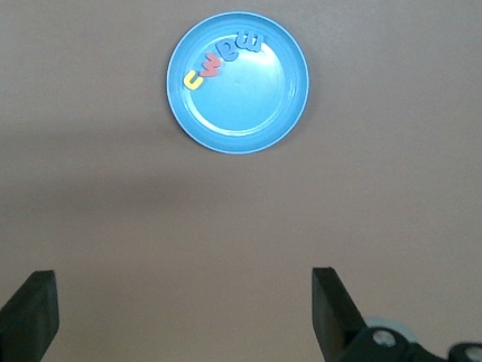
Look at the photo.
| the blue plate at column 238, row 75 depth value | 619 mm |
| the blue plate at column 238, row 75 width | 196 mm |
